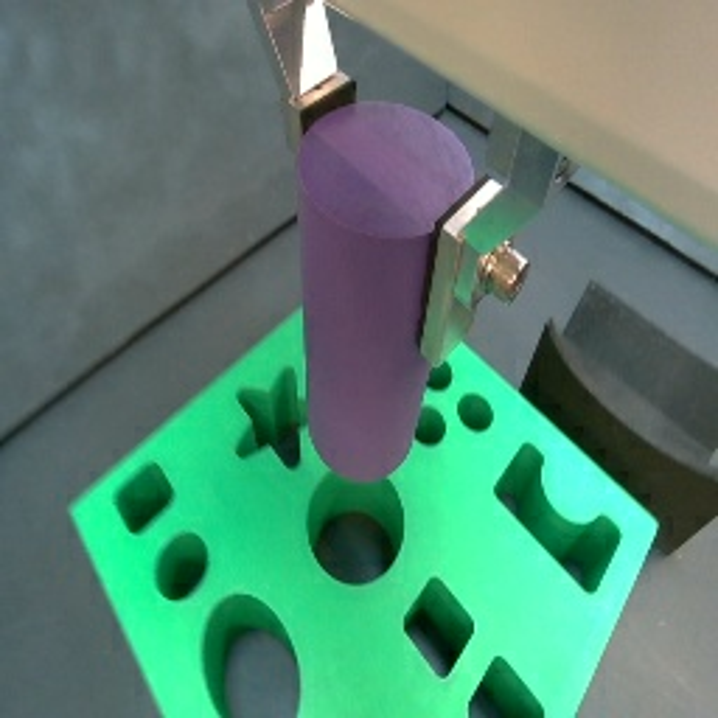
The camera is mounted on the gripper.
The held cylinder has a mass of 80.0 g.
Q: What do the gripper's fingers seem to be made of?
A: They seem to be made of shiny metal.
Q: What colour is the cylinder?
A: Purple
Q: Report the point-to-point distance between the green block at <197, 492> and the spot at <251, 225>. (in cm)
A: 22.5 cm
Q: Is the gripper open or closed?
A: It is closed on a cylinder, with its jaws held apart by it.
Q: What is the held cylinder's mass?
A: 80.0 g
